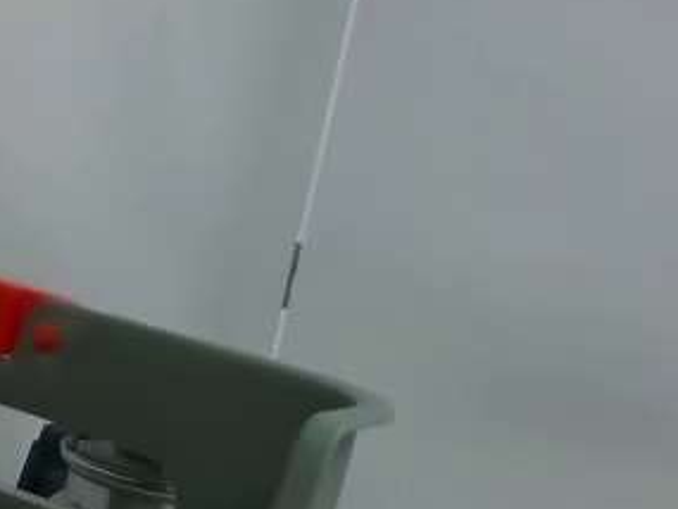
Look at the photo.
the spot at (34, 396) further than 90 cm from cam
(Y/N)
N
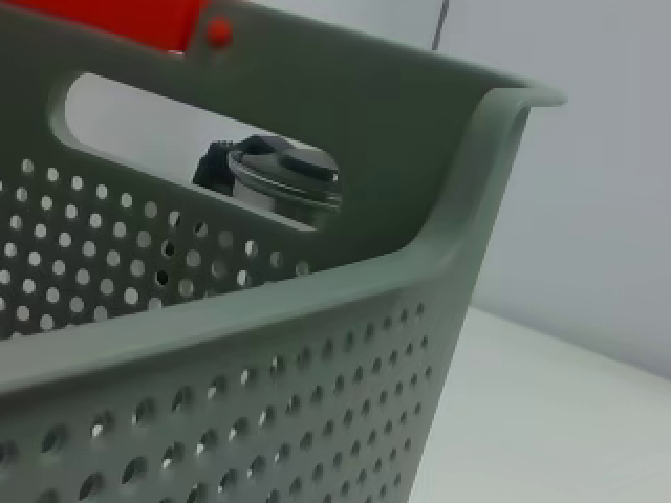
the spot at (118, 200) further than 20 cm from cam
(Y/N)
Y
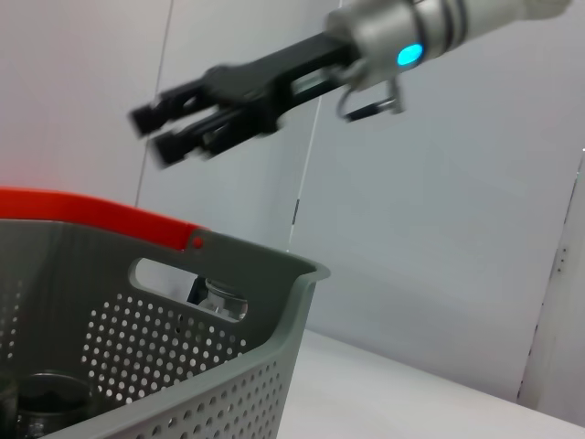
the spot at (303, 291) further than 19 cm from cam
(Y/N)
Y
